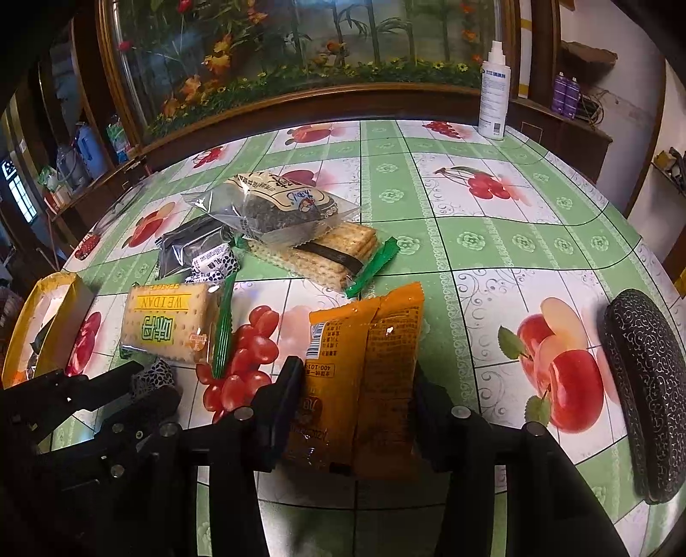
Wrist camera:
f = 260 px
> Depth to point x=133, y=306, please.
Approximately 14.1 cm.
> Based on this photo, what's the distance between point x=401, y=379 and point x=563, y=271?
Around 16.4 cm, point to point.
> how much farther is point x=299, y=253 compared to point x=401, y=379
Around 6.3 cm, I think.
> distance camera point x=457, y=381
I'd say 12.1 cm.
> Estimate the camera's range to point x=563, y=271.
It's roughly 15.5 cm from the lens.
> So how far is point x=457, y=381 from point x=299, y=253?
approx 11.6 cm
